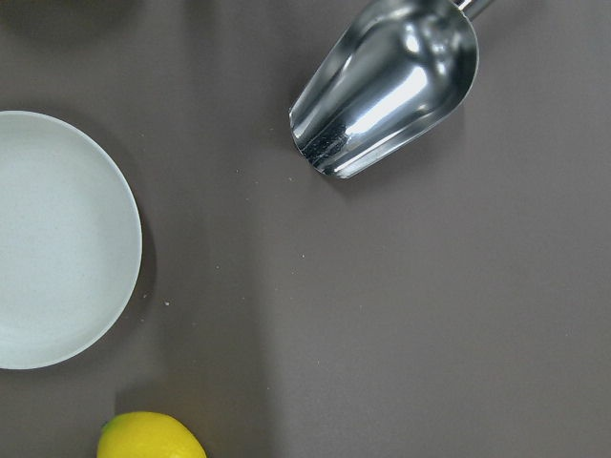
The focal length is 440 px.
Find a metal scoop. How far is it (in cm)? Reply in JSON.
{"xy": [397, 72], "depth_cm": 32.6}
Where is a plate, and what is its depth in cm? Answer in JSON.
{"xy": [71, 233], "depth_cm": 36.3}
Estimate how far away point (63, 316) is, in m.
0.365
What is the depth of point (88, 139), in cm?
34.7
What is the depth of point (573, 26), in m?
0.346
